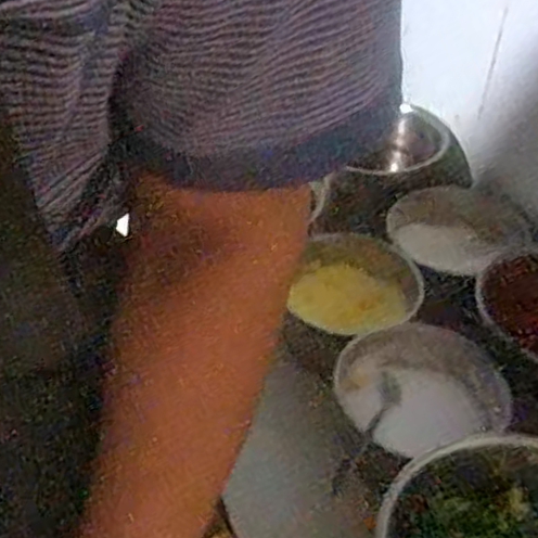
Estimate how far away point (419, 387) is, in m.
0.54
